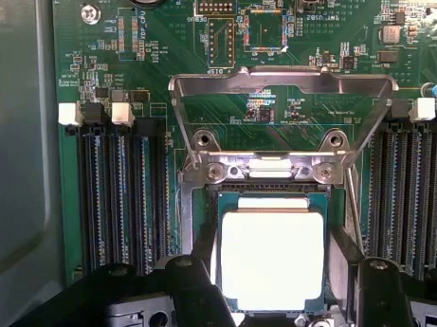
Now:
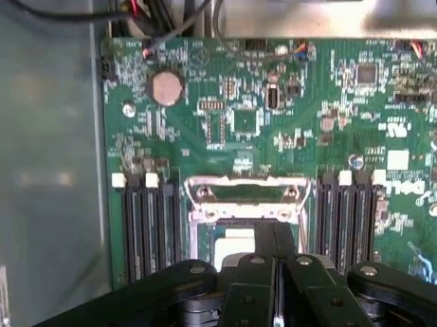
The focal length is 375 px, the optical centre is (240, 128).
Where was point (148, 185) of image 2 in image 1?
[116, 121]
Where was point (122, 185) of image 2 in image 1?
[76, 123]
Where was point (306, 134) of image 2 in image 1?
[358, 50]
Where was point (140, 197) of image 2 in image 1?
[106, 145]
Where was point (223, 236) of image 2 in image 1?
[234, 208]
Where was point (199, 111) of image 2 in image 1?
[197, 15]
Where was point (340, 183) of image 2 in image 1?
[417, 119]
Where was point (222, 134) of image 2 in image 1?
[231, 50]
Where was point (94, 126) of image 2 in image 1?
[36, 34]
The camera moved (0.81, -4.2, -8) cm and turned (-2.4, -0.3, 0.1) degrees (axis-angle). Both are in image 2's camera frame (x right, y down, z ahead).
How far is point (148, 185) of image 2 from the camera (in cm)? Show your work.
Same point in image 1: (116, 121)
Lens distortion: small
Corrected for the turn = (116, 121) rotated by (2.4, 0.3, -0.1) degrees = (118, 106)
Shift in y = 106 - 185 = -79 px
Pixels from centre = 106 - 128 = -22 px
Depth = (focal length * move down - pixels from centre * move ahead) / shift = (375 * (-4.2) - (-22) * (-8)) / (-79) = (-1575 - 176) / (-79) = -1751 / (-79) = 22.2 cm
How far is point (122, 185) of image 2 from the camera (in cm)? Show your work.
Same point in image 1: (76, 123)
Lens distortion: small
Corrected for the turn = (76, 123) rotated by (2.4, 0.3, -0.1) degrees = (78, 108)
Shift in y = 108 - 185 = -77 px
Pixels from centre = 108 - 128 = -20 px
Depth = (focal length * move down - pixels from centre * move ahead) / shift = (375 * (-4.2) - (-20) * (-8)) / (-77) = (-1575 - 160) / (-77) = -1735 / (-77) = 22.5 cm
